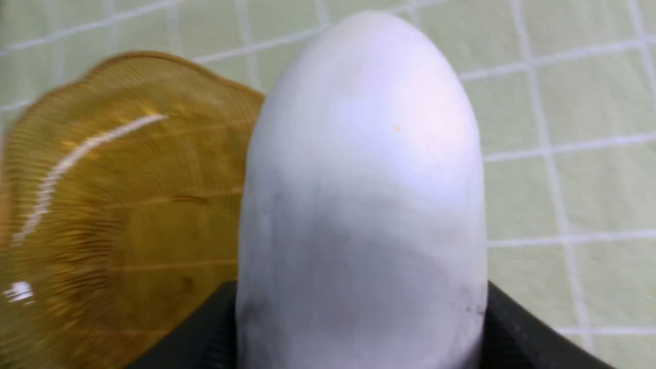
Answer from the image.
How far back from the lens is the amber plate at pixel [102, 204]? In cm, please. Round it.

Close to 28 cm.

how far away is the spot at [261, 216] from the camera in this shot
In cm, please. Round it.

I'd estimate 8 cm.

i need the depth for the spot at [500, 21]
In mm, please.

About 214 mm from the camera.

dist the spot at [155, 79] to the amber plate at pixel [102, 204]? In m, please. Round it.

roughly 0.10 m

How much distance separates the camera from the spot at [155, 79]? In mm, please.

Depth: 231 mm.

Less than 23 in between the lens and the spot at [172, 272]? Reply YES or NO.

YES.

